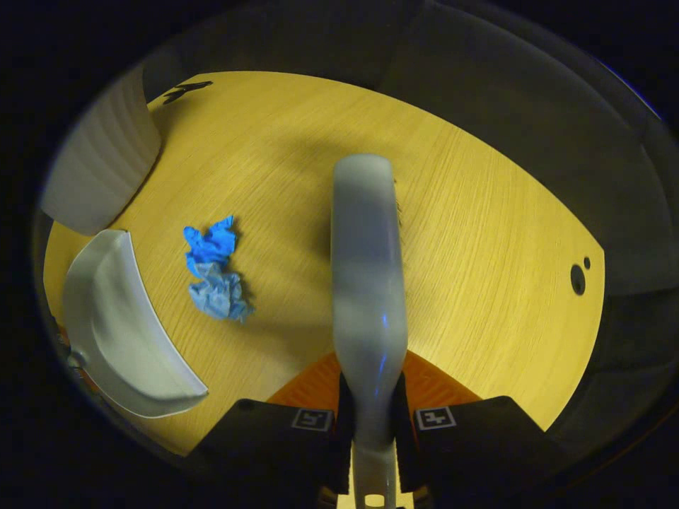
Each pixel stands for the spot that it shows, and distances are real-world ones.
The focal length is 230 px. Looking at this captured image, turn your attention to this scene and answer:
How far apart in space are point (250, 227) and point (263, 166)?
0.236 feet

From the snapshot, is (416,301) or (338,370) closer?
(338,370)

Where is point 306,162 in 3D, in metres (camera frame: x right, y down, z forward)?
(-0.033, -0.099, 0.200)

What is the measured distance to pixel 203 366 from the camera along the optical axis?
0.146 meters

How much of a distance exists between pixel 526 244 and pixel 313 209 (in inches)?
9.33

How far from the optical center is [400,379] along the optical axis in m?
0.089

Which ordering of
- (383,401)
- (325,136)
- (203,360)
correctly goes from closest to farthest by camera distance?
(383,401) < (203,360) < (325,136)

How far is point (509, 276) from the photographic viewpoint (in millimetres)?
184

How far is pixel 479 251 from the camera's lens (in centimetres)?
18.8

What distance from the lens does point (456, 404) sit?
2.47 inches

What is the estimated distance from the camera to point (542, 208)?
212mm

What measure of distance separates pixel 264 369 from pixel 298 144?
23.8 cm

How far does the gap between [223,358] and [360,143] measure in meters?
0.264

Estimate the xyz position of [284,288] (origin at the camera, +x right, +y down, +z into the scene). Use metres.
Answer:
(-0.043, 0.030, 0.169)

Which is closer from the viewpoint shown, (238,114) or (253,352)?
(253,352)

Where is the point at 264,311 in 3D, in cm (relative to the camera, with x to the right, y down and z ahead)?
(-5.9, 4.9, 16.4)

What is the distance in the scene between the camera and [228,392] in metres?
0.143

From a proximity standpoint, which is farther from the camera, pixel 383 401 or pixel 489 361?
pixel 489 361

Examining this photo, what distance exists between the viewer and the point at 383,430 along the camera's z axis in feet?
0.245

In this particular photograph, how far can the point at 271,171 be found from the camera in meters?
0.196

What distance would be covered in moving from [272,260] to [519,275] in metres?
0.245

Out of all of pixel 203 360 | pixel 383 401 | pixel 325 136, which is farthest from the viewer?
pixel 325 136

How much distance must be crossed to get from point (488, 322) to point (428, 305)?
0.070 m
